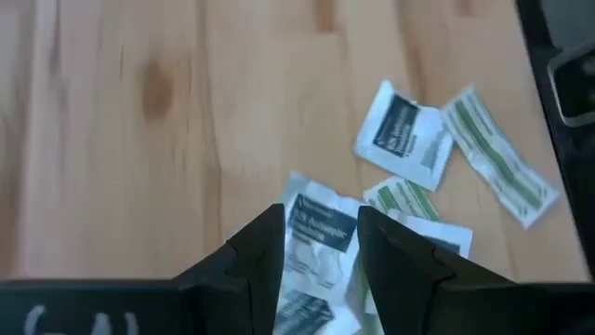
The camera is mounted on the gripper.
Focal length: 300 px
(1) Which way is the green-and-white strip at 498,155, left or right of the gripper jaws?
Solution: Right.
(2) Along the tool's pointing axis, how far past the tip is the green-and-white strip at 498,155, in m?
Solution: 0.085 meters.
